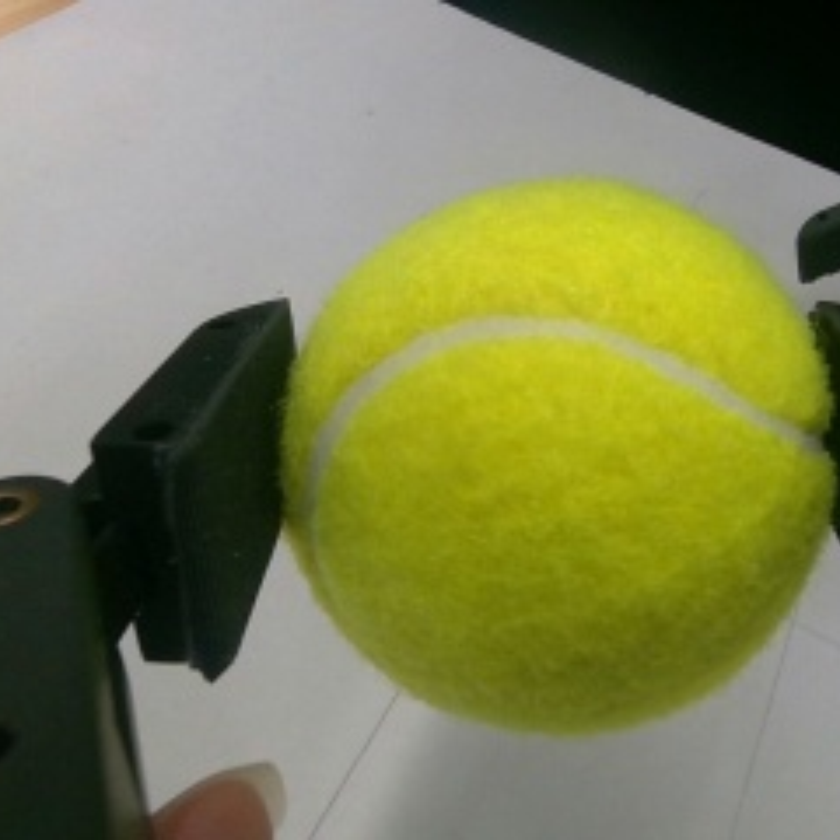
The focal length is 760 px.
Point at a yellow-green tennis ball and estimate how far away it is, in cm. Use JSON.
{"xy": [558, 477], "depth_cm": 8.1}
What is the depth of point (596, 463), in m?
0.08
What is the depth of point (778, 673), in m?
0.22
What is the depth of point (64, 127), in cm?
30.5
